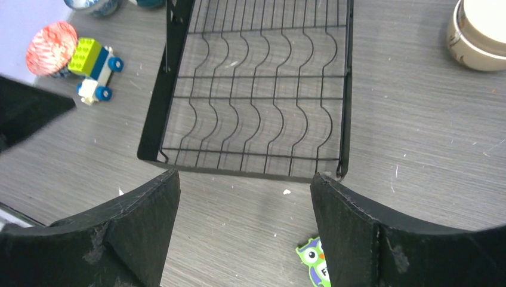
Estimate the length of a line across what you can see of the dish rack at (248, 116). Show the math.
True span: about 29.1 cm
Opposite edges: (155, 84), (351, 91)
Span in pixels = sqrt((351 - 155)^2 + (91 - 84)^2) = 196 px
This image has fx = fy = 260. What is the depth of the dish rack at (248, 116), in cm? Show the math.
Depth = focal length * true span / span in pixels = 260 * 29.1 / 196 = 38.6 cm
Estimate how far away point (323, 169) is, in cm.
36.4
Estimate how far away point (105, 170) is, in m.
0.456
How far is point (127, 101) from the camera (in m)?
0.485
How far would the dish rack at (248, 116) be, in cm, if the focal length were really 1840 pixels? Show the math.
Depth = focal length * true span / span in pixels = 1840 * 29.1 / 196 = 273.2 cm
